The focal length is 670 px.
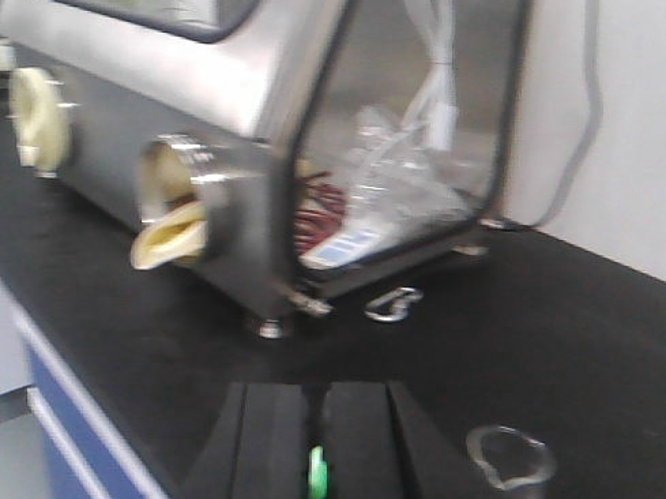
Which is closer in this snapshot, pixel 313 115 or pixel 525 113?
pixel 313 115

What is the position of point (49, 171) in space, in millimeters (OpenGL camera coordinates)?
(-429, 119, -1013)

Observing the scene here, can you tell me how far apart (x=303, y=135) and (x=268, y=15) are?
114mm

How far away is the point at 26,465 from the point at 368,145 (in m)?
1.257

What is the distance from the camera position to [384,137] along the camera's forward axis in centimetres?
84.1

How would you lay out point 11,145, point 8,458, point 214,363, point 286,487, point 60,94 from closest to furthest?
point 286,487 < point 214,363 < point 60,94 < point 11,145 < point 8,458

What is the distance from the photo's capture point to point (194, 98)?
0.679m

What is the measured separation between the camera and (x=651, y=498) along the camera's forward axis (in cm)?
57.1

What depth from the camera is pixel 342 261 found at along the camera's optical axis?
798mm

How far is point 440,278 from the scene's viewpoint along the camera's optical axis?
2.997 ft

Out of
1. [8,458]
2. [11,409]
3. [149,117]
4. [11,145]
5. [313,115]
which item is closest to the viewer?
[313,115]

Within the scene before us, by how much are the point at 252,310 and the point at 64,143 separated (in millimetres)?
444

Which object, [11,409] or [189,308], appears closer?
[189,308]

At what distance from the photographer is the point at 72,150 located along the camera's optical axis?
0.993 meters

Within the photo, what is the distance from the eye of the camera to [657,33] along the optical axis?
2.916ft

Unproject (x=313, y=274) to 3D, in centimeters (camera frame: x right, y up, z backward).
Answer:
(-2.1, -2.8, -73.9)

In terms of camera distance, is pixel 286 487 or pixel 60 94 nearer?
pixel 286 487

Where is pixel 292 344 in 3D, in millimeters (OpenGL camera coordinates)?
(-45, -105, -740)

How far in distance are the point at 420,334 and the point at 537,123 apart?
45.1 cm

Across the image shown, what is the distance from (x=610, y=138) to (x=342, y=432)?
96.5cm

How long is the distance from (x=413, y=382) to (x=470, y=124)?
1.219 feet

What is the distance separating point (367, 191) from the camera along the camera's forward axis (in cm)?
85.1

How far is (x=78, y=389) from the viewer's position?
2.252ft
